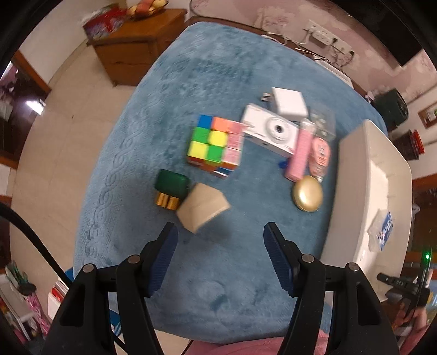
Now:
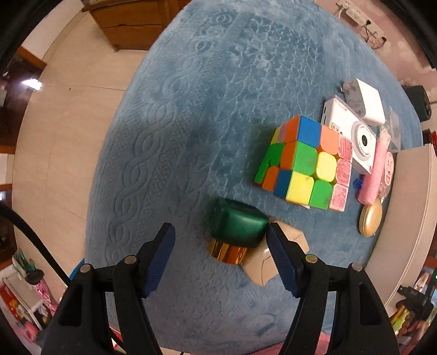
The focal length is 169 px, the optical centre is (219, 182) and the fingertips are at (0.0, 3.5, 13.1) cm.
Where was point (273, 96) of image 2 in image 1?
[204, 112]
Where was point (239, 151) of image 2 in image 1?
[180, 145]
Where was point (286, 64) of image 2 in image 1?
[217, 90]
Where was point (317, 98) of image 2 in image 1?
[240, 108]
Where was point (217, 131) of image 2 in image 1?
[167, 135]
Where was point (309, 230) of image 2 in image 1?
[236, 198]
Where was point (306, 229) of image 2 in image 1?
[233, 197]
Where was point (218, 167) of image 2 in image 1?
[166, 154]
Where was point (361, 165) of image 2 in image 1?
[278, 147]
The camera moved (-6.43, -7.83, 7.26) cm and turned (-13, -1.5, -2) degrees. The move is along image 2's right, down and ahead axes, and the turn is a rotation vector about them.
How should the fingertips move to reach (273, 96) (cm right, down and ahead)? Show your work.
Match in image 1: (204, 112)
Lens distortion: too large to triangulate
Estimated depth ≈ 13.9 cm
Right of the camera ≈ 5.1 cm
Down from the camera ≈ -8.1 cm
From the fingertips = (right, down, depth) - fingertips = (5.1, -8.1, 13.9) - (0.0, 3.5, 13.1) = (5.1, -11.6, 0.8) cm
Would closing now pinch that exact spot? no
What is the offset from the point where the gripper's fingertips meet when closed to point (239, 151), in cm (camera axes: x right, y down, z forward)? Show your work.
Match in image 1: (180, 145)
Lens distortion: too large to triangulate
Estimated depth ≈ 13.9 cm
Right of the camera = (x - centre x) * depth / focal length = (239 - 219) * 13.9 / 169 = 1.6 cm
Down from the camera = (y - centre y) * depth / focal length = (151 - 182) * 13.9 / 169 = -2.5 cm
From the fingertips = (right, down, depth) - fingertips = (1.6, -2.5, 13.9) - (0.0, 3.5, 13.1) = (1.6, -6.0, 0.8) cm
Would closing now pinch that exact spot? no
